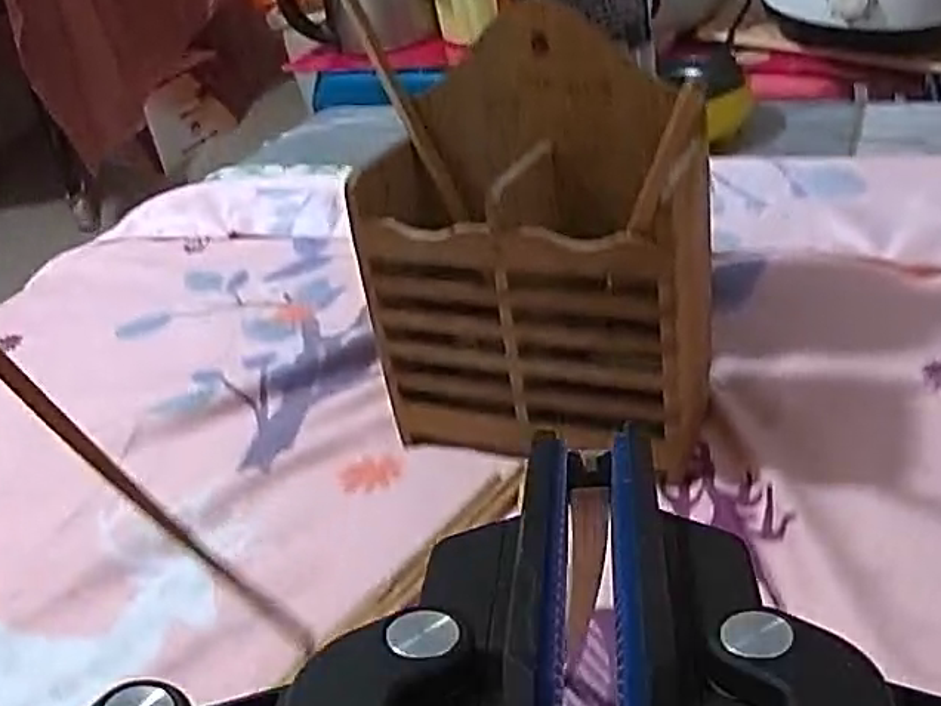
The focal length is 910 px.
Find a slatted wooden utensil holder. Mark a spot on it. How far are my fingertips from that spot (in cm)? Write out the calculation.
Where the fingertips would meet: pixel (600, 477), depth: about 12.9 cm
Slatted wooden utensil holder: pixel (554, 310), depth: about 37.0 cm
Forward = object depth - fingertip depth = 37.0 - 12.9 = 24.1 cm
Right of the fingertips: about -1.7 cm
Down from the fingertips: about -0.2 cm
Distance = sqrt(forward^2 + right^2 + down^2) = sqrt(24.1^2 + (-1.7)^2 + (-0.2)^2) = 24.2 cm
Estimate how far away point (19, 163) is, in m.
2.313
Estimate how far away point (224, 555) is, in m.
0.358
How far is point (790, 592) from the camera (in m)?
0.315
